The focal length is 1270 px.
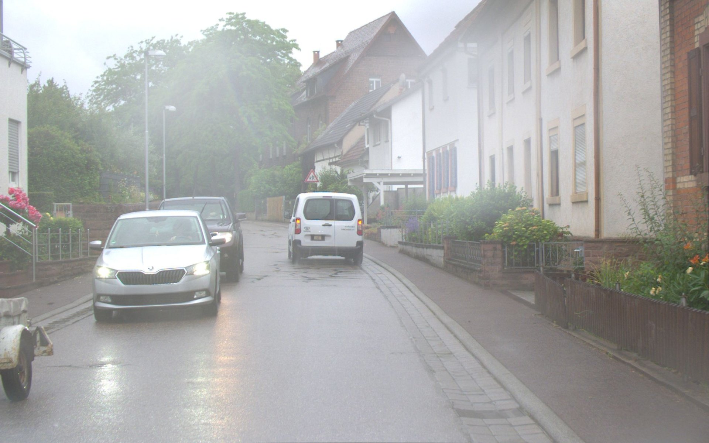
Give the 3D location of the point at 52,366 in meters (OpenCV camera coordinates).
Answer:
(-2.83, 1.40, 11.94)

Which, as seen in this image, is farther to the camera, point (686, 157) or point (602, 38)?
point (602, 38)

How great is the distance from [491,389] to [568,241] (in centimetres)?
1489

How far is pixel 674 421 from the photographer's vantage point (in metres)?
8.68

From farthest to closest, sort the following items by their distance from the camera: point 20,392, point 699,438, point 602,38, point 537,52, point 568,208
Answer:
point 537,52 > point 568,208 > point 602,38 > point 20,392 > point 699,438

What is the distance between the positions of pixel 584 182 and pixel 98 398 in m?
15.2

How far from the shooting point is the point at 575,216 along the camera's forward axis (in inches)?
968

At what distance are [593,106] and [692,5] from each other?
6.16 m

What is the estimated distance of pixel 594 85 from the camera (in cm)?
2265

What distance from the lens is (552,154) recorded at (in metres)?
26.9

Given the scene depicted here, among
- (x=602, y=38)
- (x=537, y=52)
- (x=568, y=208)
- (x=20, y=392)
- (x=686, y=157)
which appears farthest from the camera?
(x=537, y=52)

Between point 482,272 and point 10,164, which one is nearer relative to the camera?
point 482,272

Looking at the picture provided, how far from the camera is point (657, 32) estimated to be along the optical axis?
20776 mm

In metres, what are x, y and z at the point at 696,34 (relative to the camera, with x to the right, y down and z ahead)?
(4.41, -2.32, 16.21)

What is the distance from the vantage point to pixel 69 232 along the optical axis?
25452 mm

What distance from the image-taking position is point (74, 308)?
19.2m

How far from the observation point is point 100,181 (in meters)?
36.4

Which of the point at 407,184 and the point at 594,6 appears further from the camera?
the point at 407,184

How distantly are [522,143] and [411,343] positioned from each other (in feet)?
60.1

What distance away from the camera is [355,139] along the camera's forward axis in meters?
76.3

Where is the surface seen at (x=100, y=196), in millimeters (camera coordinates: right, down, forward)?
(-7106, -567, 35671)

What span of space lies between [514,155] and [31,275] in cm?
1470

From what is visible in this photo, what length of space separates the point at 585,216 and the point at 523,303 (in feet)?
16.2
